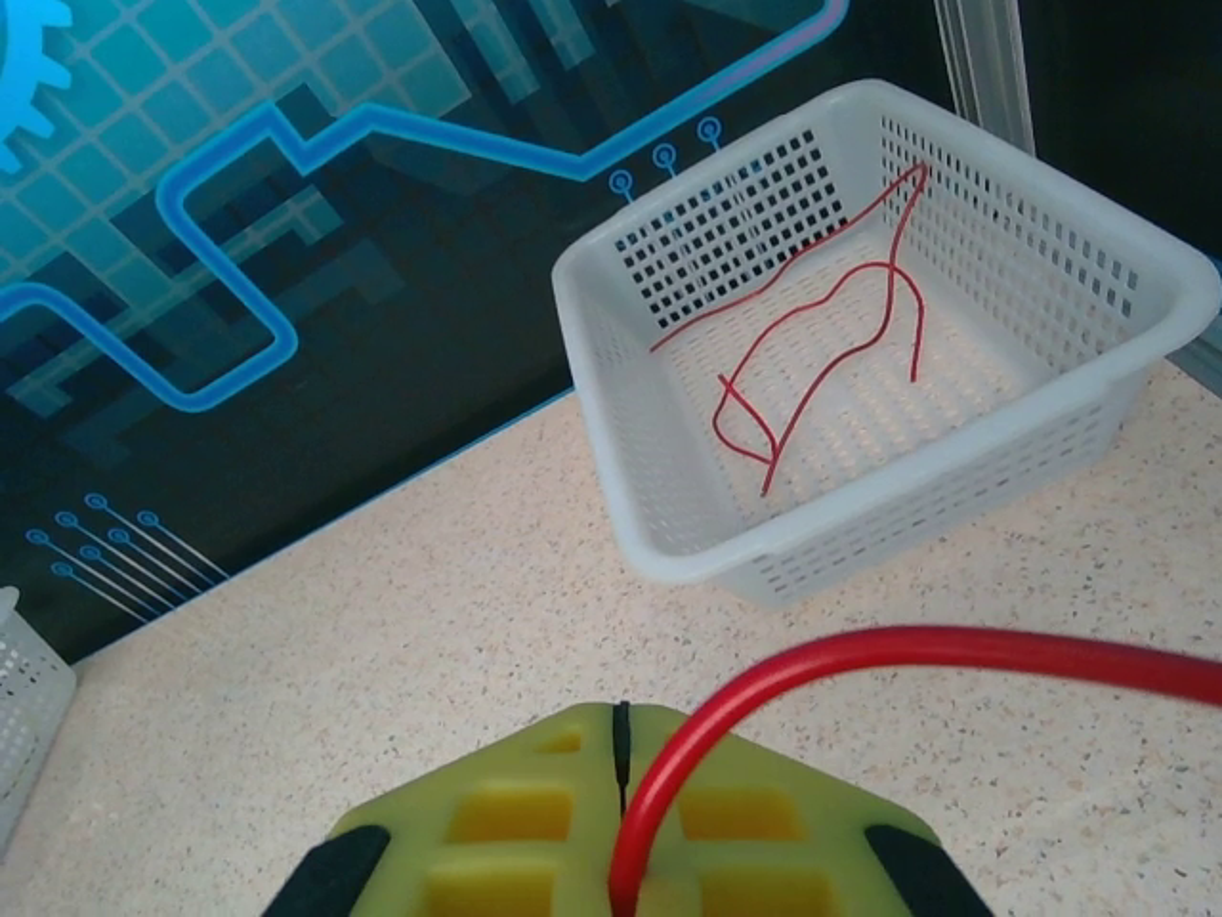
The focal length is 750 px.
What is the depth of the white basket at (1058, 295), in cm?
34.3
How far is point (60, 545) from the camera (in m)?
0.68
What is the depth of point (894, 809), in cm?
6.6
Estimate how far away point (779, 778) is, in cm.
7.1
